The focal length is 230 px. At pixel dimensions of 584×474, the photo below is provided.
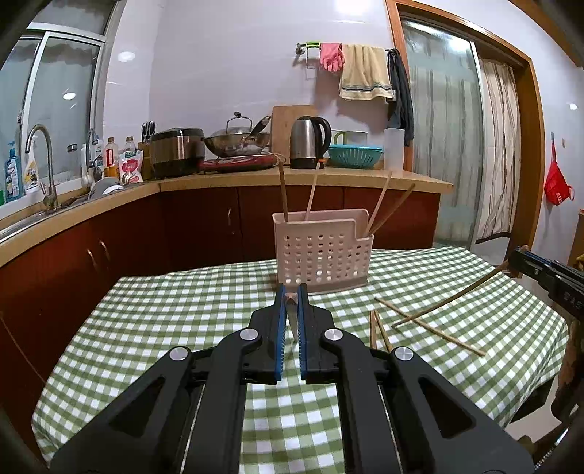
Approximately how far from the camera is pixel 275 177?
0.727 m

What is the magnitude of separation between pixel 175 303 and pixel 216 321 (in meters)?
0.109

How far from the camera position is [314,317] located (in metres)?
0.092

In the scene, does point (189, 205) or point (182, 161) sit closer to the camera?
point (189, 205)

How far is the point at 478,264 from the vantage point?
18.64 inches

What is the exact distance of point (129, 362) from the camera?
0.228 m

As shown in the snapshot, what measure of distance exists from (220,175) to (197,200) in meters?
0.134

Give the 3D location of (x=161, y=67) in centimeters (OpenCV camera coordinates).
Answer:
(-96.2, -124.0, 109.7)

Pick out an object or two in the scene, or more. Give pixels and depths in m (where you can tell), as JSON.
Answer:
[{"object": "chopstick", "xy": [291, 310]}, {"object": "kitchen counter", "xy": [255, 178], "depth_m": 0.736}, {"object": "checked table", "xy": [164, 328], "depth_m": 0.311}, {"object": "white perforated utensil holder", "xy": [321, 251], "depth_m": 0.391}]

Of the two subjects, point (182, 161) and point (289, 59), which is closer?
point (182, 161)

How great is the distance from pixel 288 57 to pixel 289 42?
118 millimetres

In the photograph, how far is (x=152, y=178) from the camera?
0.996 meters

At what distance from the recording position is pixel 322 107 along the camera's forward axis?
1127 millimetres

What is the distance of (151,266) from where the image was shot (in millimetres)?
771

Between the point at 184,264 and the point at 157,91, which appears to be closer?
the point at 184,264

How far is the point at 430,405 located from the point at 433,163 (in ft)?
5.749

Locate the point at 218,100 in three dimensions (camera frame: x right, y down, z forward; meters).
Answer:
(-0.461, -0.846, 1.167)

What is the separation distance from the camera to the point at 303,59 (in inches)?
40.41
